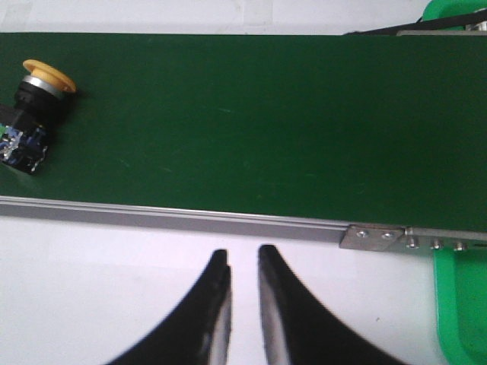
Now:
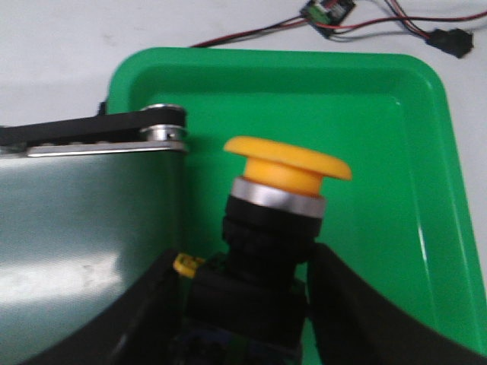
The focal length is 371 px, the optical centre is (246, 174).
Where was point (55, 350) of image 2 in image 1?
on the gripper
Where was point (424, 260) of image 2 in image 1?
out of view
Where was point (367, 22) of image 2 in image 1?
out of view
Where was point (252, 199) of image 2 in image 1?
moved
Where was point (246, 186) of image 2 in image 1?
moved
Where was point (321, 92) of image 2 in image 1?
out of view
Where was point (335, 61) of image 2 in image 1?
out of view
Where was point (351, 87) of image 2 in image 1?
out of view
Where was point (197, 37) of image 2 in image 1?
out of view
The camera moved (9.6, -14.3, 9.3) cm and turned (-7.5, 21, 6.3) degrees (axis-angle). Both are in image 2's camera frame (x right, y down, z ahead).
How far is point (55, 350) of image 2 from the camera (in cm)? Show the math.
In image 1: it moves with the camera, so can't triangulate
Estimated depth ≈ 6.7 cm
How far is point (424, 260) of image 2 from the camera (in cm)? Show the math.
In image 1: out of view, so can't triangulate
Estimated depth ≈ 30.7 cm
